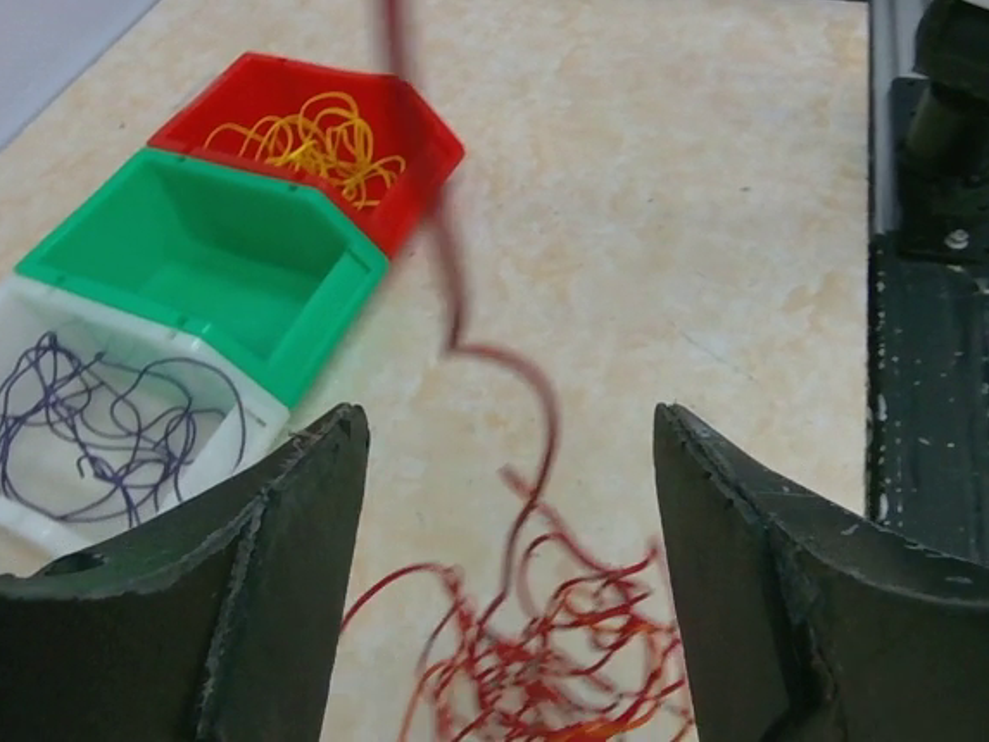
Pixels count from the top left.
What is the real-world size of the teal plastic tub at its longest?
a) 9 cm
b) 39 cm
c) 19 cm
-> c
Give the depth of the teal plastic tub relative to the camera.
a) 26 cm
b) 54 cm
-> b
